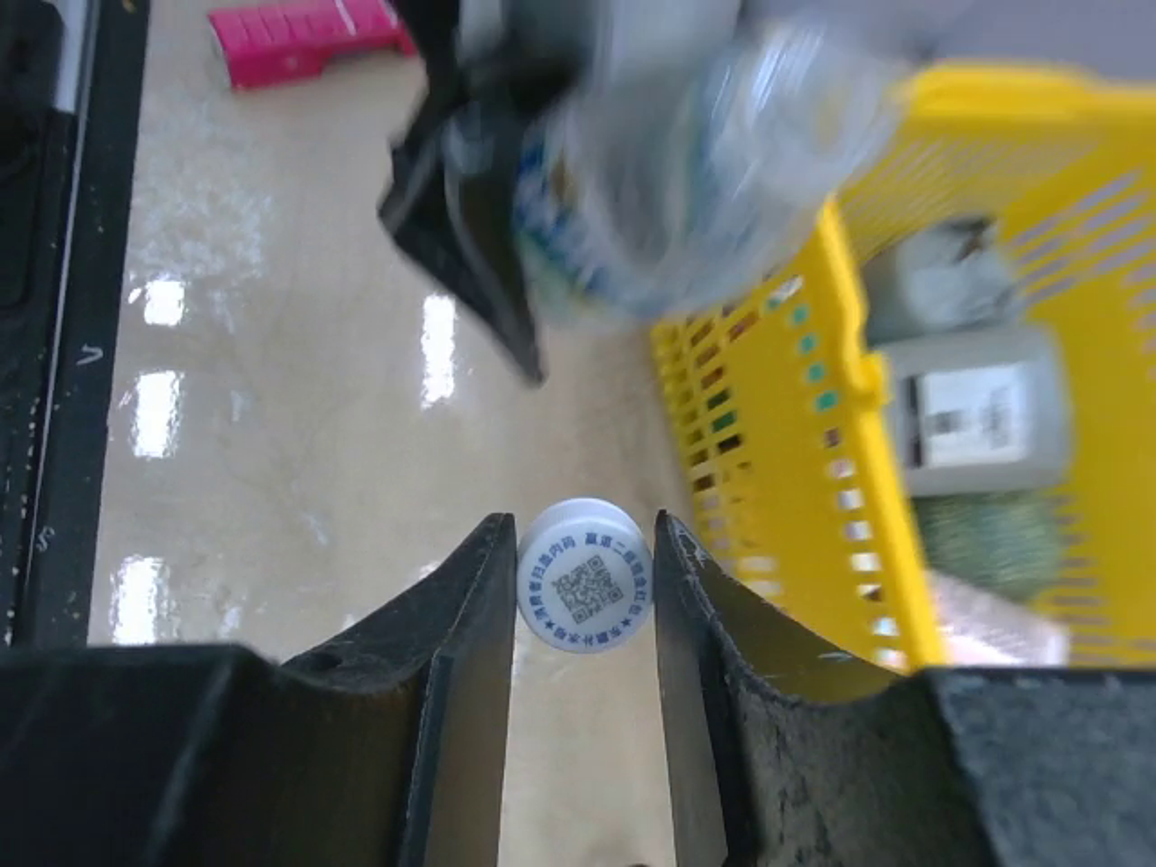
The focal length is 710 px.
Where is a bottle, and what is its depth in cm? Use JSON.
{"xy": [669, 188], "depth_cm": 17.1}
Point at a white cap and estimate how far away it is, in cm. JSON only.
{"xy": [584, 555], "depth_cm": 13.6}
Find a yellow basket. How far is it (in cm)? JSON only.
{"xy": [772, 383], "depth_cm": 39.1}
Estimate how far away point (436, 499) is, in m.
0.472
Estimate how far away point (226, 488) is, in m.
0.430
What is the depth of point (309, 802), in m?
0.034
